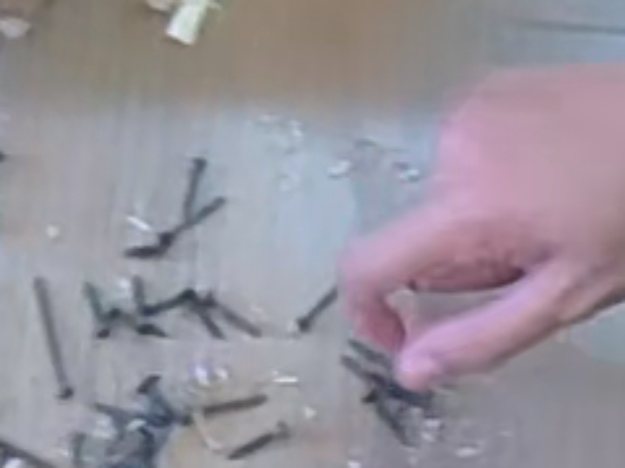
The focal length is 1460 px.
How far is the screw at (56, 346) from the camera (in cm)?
52.2
